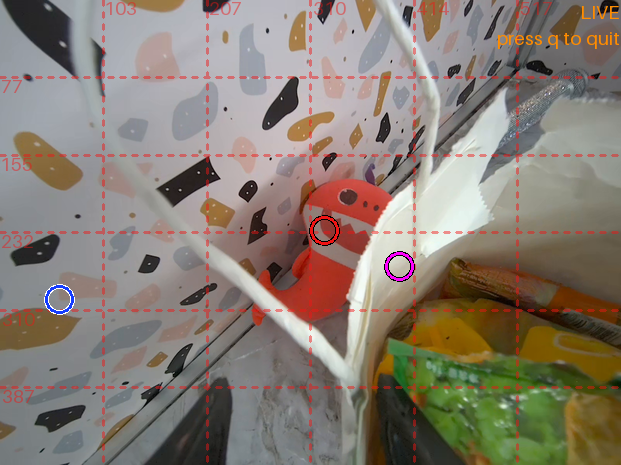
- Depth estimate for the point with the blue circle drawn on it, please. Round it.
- 8 inches
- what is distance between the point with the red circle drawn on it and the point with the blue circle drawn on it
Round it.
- 10 inches
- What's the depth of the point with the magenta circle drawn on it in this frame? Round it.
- 5 inches
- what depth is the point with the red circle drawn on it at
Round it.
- 12 inches
